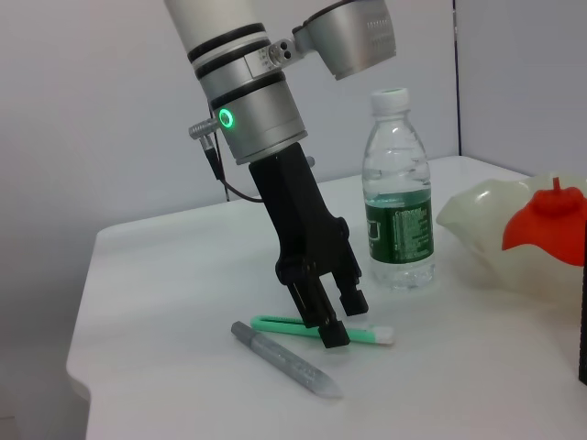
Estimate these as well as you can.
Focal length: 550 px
Is the separation between pixel column 350, row 265 and the camera under 20 centimetres? no
what is distance of the bottle at pixel column 397, row 192 to the camera Depth: 47.7 centimetres.
Work out how far the green art knife at pixel column 276, row 324 is from the camera's viewpoint. The green art knife at pixel column 276, row 324 sits about 46.7 centimetres away.
